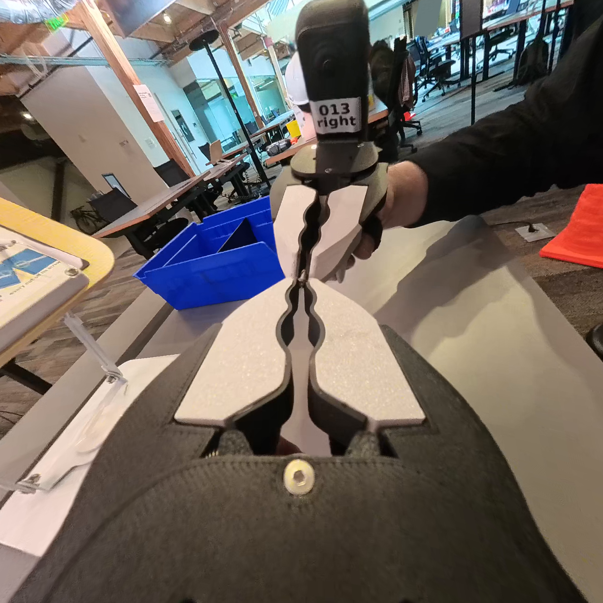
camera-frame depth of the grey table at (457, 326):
0.26 metres
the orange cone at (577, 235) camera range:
1.13 metres
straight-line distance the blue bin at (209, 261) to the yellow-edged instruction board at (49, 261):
0.18 metres
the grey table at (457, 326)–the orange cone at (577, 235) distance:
1.43 metres
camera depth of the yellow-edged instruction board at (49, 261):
0.29 metres
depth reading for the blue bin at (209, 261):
0.38 metres
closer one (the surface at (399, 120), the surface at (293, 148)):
The surface at (293, 148)
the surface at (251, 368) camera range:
0.08 metres
